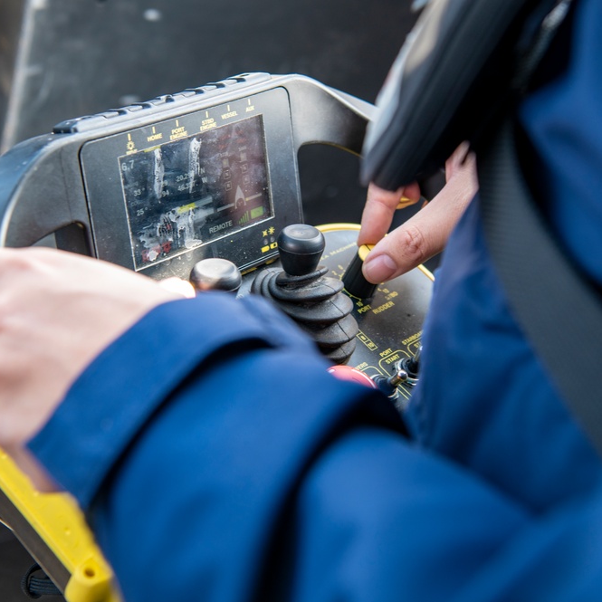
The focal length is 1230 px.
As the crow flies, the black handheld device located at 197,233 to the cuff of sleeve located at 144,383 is 34.9 cm.
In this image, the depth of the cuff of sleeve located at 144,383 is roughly 52.2 cm.
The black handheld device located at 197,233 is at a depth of 86.1 cm.
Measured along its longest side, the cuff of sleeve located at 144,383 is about 11.4 cm.
